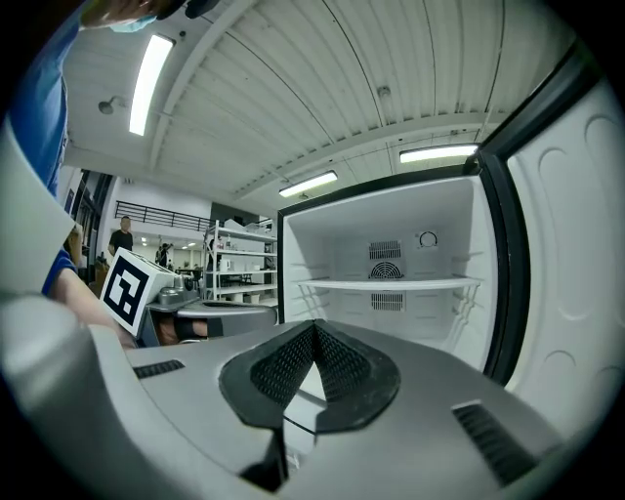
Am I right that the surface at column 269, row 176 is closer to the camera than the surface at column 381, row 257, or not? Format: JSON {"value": false}
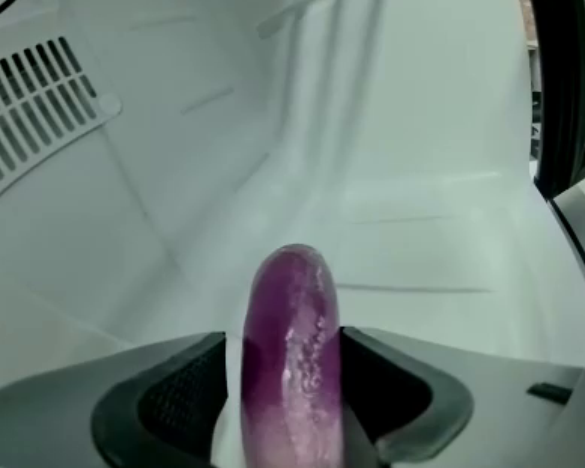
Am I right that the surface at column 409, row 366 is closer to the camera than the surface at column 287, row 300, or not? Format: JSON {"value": true}
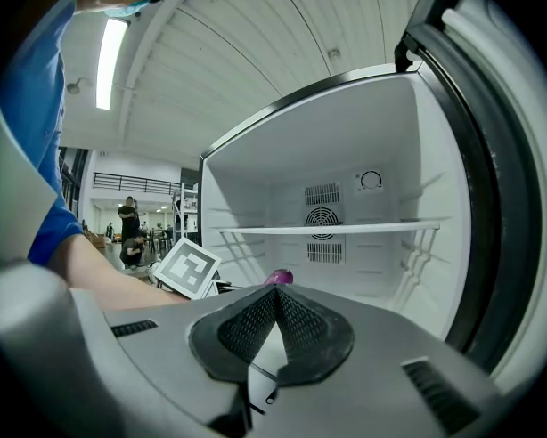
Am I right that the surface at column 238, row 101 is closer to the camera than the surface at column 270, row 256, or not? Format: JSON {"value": false}
